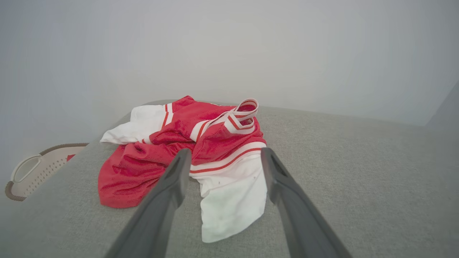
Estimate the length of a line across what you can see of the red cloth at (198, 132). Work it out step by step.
Actual span ~ 21.8 cm
Endpoints: (98, 181), (257, 104)
Apparent span = sqrt((257 - 98)**2 + (181 - 104)**2) = 177 px
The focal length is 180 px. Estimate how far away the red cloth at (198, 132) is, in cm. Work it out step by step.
Depth = focal length * actual span / apparent span = 180 * 21.8 / 177 = 22.2 cm
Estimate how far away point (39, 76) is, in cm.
54.7
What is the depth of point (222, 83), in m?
0.618
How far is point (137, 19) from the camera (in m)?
0.531
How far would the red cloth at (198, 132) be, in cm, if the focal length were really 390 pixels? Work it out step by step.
Depth = focal length * actual span / apparent span = 390 * 21.8 / 177 = 48.0 cm
